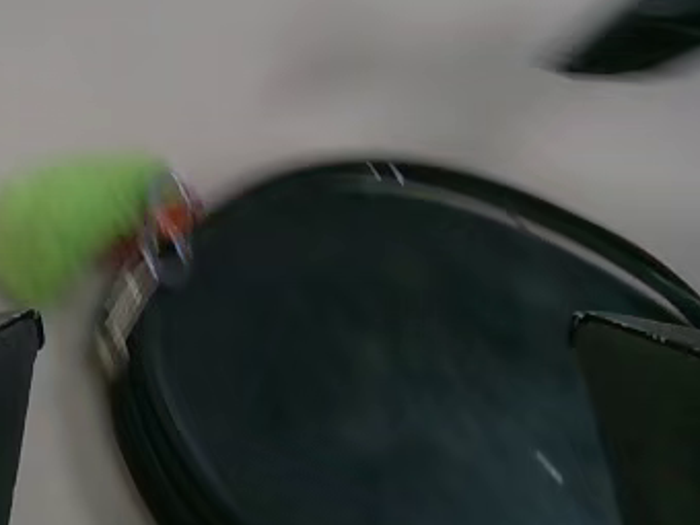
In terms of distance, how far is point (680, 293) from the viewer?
10.60 inches

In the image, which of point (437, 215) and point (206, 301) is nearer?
point (206, 301)

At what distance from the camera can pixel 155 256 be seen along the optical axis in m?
0.221

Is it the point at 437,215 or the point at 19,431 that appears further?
the point at 437,215

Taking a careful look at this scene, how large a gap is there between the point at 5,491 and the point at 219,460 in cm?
9.5

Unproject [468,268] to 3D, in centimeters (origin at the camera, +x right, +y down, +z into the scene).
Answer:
(3.5, 0.2, 25.4)

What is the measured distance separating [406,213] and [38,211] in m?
0.116

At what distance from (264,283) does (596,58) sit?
0.101 meters

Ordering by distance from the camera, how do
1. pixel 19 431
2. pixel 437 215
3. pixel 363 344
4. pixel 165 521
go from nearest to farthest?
pixel 19 431 < pixel 165 521 < pixel 363 344 < pixel 437 215

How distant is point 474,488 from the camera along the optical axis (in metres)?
0.190

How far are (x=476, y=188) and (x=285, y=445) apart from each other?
0.446 ft

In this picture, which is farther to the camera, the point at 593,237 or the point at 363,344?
the point at 593,237

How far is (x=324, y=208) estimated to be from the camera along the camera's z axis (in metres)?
0.260

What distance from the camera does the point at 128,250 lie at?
228mm

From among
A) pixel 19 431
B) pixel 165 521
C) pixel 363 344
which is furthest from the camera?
pixel 363 344

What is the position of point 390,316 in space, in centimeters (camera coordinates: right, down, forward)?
(1.1, 1.5, 22.9)

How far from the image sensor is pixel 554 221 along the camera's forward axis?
28.3 centimetres

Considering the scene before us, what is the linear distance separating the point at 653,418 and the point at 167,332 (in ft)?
0.447

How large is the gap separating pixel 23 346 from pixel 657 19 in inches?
5.68

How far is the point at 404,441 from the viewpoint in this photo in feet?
0.643

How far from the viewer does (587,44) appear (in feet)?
0.612

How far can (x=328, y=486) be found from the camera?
0.592ft

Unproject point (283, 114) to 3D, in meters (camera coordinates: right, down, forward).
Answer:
(-0.027, -0.059, 0.325)
